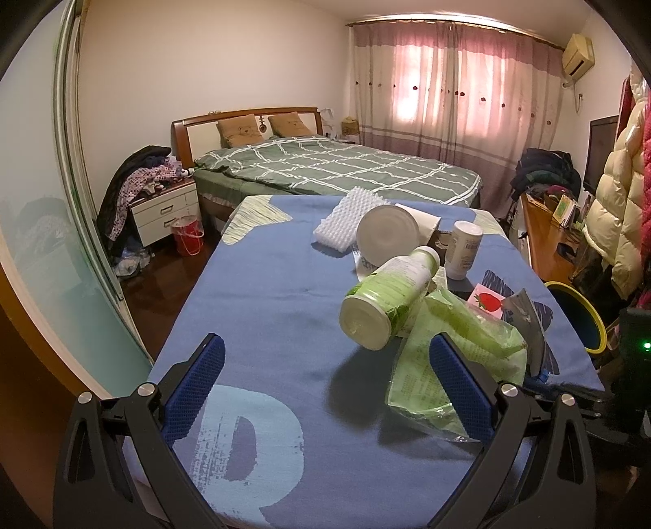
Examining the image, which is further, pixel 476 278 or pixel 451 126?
pixel 451 126

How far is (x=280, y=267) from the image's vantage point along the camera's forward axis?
0.368 metres

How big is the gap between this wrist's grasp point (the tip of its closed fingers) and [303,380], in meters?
0.119

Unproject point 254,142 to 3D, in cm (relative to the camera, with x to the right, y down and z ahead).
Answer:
(-64.4, -118.3, 208.4)

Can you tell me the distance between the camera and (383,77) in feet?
8.539

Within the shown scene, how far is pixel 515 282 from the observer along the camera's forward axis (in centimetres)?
34.2

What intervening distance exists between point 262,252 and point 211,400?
0.256 metres

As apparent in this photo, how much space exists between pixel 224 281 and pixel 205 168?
190.3cm

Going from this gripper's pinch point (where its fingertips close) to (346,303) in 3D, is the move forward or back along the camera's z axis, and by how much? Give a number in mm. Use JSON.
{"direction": "forward", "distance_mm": 79}

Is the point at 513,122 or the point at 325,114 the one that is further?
the point at 325,114

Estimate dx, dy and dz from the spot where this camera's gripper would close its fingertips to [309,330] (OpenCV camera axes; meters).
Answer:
(-0.015, 0.034, 0.144)

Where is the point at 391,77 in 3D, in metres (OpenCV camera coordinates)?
(0.908, -2.560, 2.538)

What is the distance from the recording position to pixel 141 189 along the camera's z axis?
1413 millimetres

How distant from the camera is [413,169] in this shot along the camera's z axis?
1758mm

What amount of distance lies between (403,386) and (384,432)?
45mm

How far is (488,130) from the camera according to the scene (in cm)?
212.8

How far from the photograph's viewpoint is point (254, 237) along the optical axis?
1.447 feet

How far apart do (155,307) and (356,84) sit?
3.651m

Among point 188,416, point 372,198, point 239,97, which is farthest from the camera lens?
point 239,97

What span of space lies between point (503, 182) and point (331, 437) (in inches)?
123.68

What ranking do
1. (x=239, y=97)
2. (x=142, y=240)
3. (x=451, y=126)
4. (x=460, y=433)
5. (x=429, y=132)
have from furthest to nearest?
1. (x=429, y=132)
2. (x=451, y=126)
3. (x=239, y=97)
4. (x=142, y=240)
5. (x=460, y=433)

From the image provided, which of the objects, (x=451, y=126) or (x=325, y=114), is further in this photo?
(x=325, y=114)

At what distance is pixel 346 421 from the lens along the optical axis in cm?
18.9

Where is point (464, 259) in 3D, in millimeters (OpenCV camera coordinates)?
(205, -12, 323)

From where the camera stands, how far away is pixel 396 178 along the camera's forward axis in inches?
57.55

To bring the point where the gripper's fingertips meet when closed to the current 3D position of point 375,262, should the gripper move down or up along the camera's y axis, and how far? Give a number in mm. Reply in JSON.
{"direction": "up", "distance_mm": 44}

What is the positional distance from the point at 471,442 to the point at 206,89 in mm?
2740
